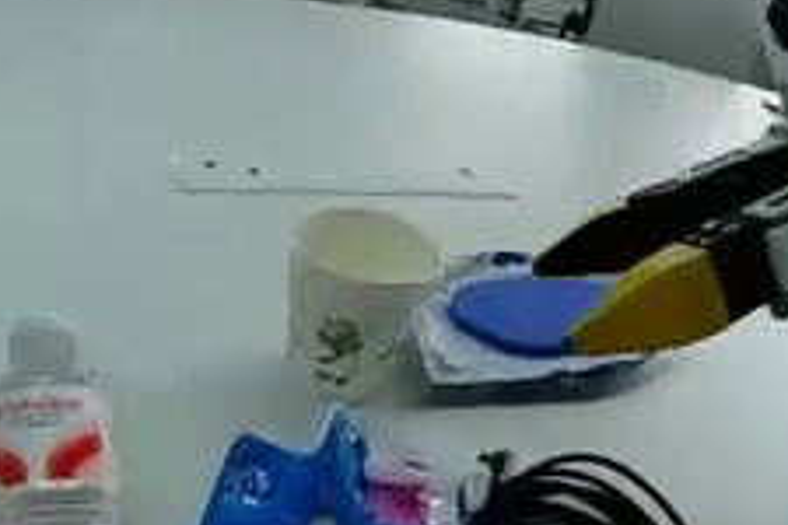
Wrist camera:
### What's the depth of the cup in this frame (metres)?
0.341 m.

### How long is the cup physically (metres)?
0.090 m.

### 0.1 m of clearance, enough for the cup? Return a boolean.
True

